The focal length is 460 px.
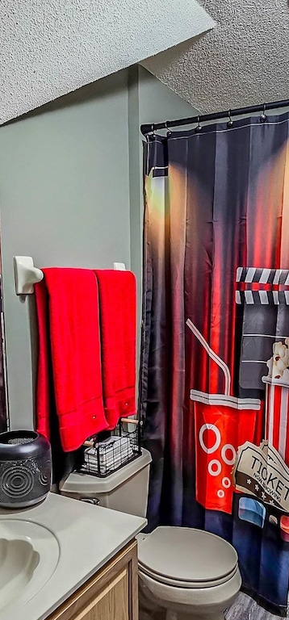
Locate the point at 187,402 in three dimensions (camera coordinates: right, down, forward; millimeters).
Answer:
(206, 443, 2139)

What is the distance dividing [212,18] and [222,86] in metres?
0.54

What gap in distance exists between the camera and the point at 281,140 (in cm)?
187

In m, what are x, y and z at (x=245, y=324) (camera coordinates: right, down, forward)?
(0.43, 0.07, 1.95)

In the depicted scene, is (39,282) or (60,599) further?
(39,282)

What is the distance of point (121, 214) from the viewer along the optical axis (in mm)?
2309

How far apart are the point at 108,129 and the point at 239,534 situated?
1.95 metres

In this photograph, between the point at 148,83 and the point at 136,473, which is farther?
the point at 148,83

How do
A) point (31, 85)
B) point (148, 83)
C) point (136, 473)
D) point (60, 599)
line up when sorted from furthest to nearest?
point (148, 83) > point (136, 473) > point (31, 85) > point (60, 599)

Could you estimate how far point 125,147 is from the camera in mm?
2339

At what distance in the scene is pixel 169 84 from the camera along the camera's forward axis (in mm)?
2186

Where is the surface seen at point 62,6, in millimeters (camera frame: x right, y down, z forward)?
(-220, -820, 1362)

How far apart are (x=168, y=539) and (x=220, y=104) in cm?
208

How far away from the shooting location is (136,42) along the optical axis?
1.64 metres

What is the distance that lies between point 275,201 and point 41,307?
101 cm

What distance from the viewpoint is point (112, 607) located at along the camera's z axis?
1.19 metres

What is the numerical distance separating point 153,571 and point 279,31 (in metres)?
2.03

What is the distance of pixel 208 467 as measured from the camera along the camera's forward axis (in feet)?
6.84

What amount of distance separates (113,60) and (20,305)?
0.91 metres

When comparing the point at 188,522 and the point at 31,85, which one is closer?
the point at 31,85

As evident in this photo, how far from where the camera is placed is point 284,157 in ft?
6.10

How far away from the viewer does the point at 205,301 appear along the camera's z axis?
2.07 metres

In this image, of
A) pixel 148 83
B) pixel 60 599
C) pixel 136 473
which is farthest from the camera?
pixel 148 83
